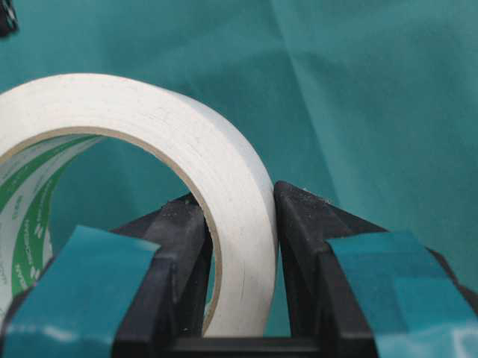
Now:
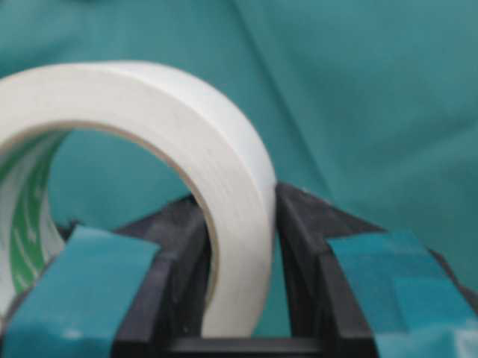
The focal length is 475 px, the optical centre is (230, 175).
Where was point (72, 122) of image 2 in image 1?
moved
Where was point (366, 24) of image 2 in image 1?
out of view
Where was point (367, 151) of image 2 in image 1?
[324, 10]
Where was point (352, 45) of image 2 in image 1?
out of view
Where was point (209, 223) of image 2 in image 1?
moved
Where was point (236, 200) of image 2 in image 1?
moved
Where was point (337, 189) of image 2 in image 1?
[285, 48]
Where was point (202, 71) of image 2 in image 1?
out of view
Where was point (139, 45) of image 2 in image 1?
out of view
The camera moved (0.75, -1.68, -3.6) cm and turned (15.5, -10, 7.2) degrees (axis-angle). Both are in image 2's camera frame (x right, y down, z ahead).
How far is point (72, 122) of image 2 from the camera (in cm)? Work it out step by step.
Same point in image 1: it moved, so can't triangulate
Depth by eye ≈ 11.8 cm
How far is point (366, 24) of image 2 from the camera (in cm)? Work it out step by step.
Same point in image 1: out of view, so can't triangulate
Depth by eye ≈ 39.1 cm
